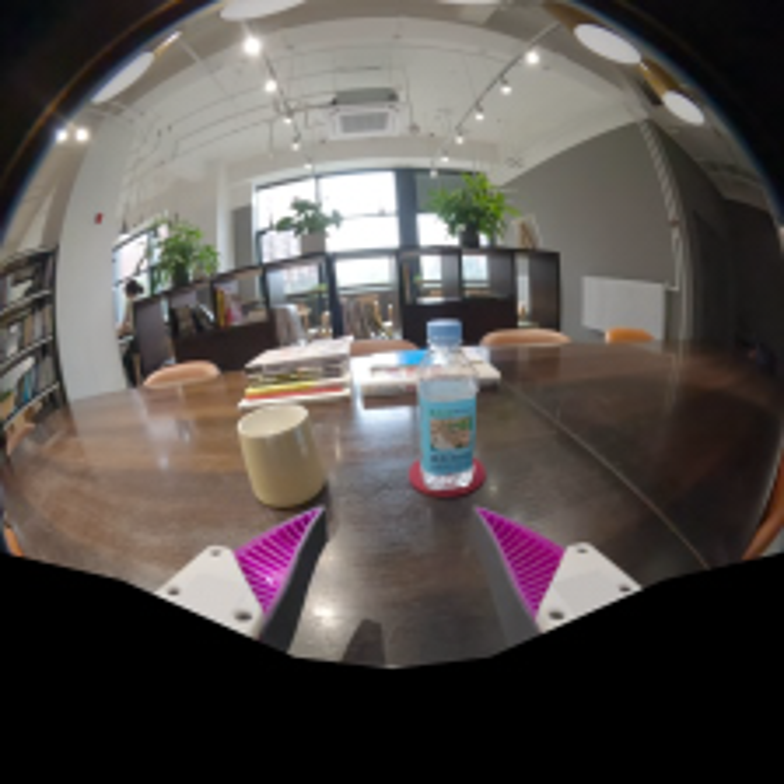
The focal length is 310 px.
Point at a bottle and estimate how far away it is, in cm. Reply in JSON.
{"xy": [446, 386], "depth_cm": 28.2}
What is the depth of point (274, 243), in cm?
555.4
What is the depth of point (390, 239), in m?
5.910
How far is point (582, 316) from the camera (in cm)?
377.0
